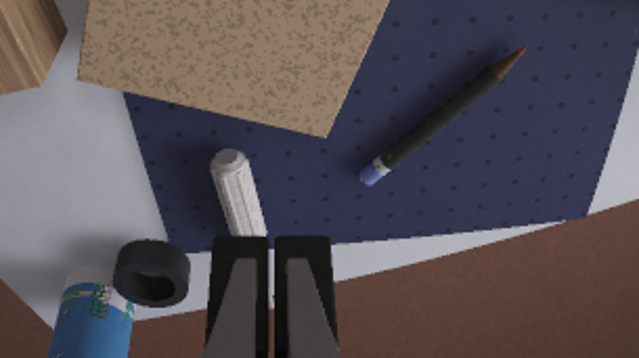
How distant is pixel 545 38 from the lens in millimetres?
291

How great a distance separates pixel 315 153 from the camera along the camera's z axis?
33.5 centimetres

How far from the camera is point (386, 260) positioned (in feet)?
1.33

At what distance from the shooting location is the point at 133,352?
6.997 feet

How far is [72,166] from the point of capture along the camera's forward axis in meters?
0.33

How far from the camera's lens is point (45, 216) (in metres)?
0.36

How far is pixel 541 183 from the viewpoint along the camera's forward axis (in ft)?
1.19

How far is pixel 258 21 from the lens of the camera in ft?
0.80
